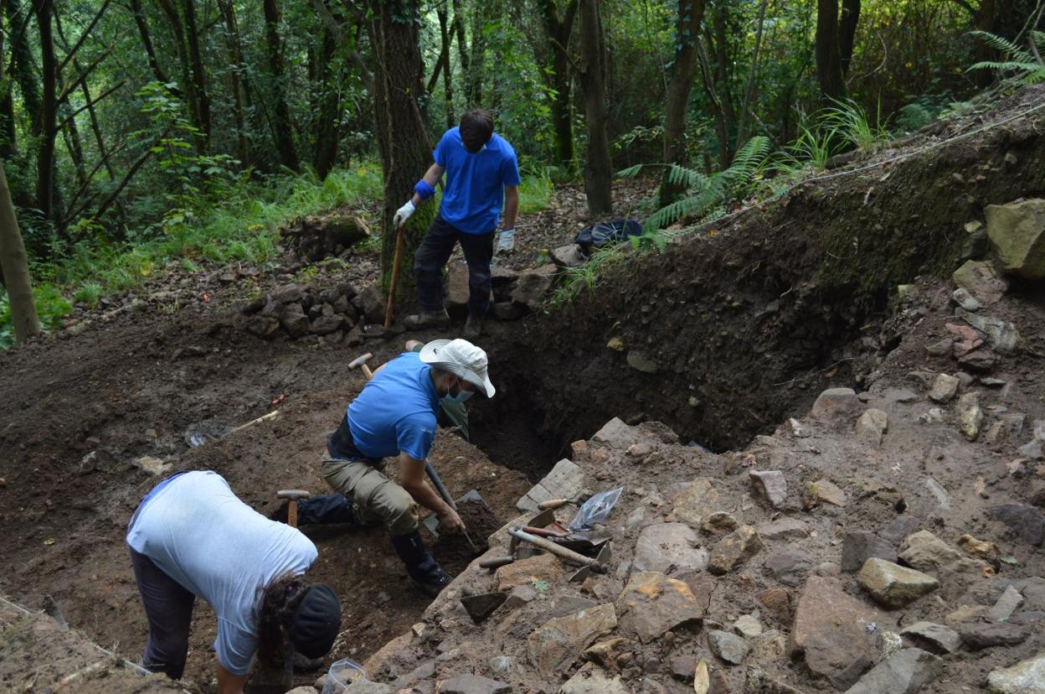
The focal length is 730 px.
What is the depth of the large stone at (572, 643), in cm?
247.1
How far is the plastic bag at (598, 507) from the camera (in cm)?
327.7
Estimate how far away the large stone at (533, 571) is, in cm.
295.3
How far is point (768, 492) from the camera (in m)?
3.062
